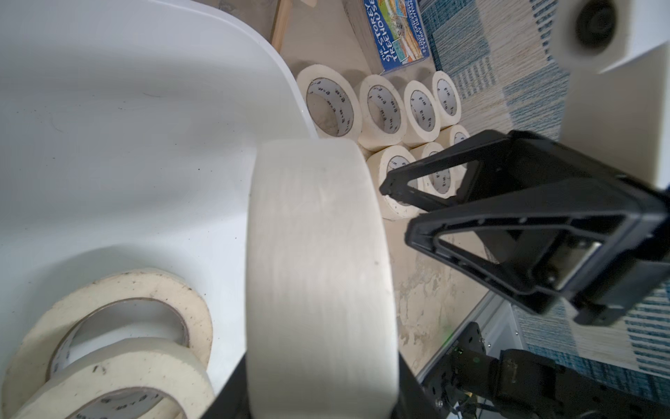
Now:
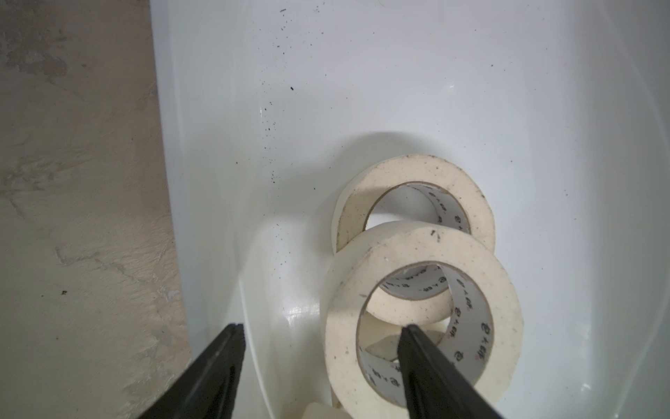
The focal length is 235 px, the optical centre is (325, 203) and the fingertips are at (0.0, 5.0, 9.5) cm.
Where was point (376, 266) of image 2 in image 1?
out of view
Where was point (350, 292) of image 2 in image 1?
out of view
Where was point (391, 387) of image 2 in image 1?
out of view
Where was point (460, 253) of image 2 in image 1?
[134, 371]
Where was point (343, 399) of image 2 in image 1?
out of view
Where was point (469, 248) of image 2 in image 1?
[143, 362]
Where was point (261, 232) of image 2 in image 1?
out of view
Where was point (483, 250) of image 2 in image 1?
[160, 356]
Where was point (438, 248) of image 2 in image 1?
[105, 380]
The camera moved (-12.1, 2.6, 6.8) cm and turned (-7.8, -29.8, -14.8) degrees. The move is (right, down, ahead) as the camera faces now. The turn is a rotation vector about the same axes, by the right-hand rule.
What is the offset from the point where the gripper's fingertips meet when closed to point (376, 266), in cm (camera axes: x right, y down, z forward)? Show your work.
Same point in image 1: out of view, so can't triangulate
Depth ≈ 12.8 cm
Right of the camera ≈ 2.8 cm
Down from the camera ≈ 3.2 cm
Offset = (right, down, depth) - fingertips = (2.8, 3.2, 12.8) - (0.0, 5.0, 9.5) = (2.8, -1.8, 3.3) cm
Would the fingertips close on that exact spot? no
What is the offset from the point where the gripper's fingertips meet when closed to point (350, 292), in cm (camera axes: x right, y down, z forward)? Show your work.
Same point in image 1: out of view, so can't triangulate
Depth ≈ 12.7 cm
Right of the camera ≈ 1.4 cm
Down from the camera ≈ 4.5 cm
Offset = (right, down, depth) - fingertips = (1.4, 4.5, 12.7) - (0.0, 5.0, 9.5) = (1.4, -0.5, 3.2) cm
Would the fingertips close on that exact spot? no
